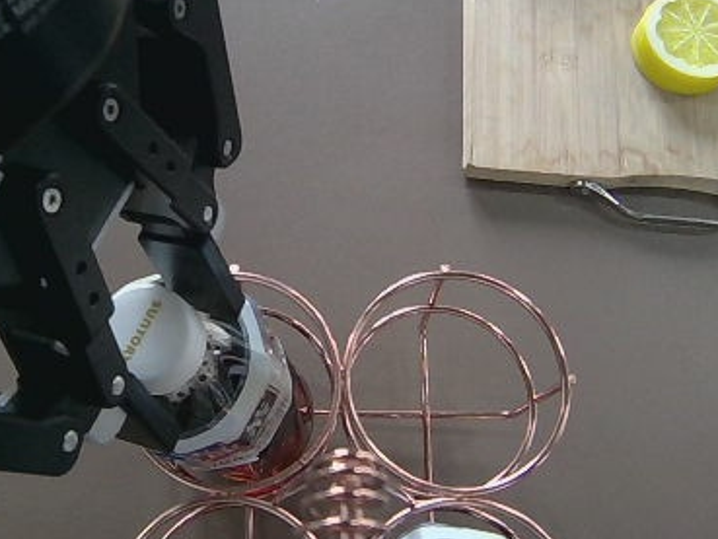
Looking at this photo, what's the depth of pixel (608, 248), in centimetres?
52.5
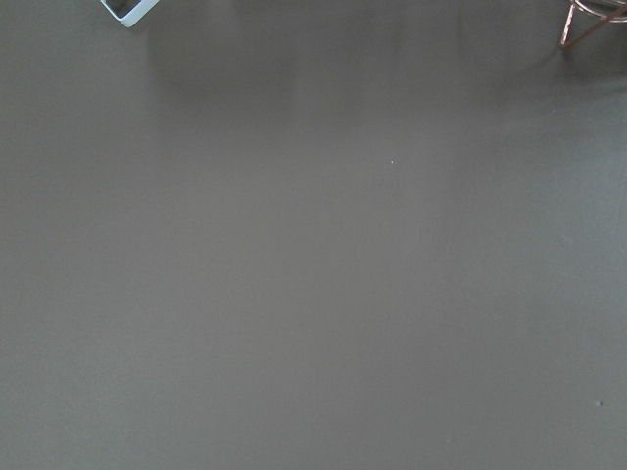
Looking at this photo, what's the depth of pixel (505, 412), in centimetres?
37.4
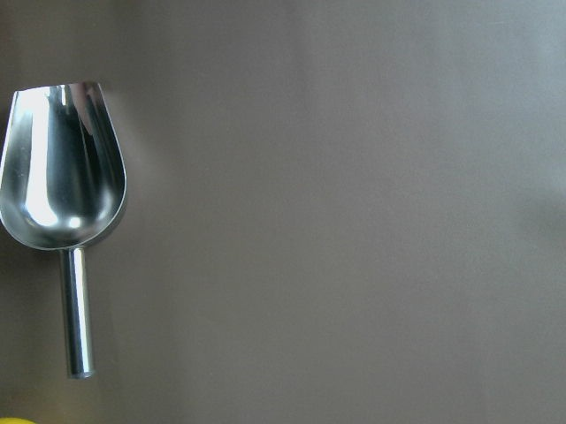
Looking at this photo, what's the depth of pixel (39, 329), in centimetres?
34.8
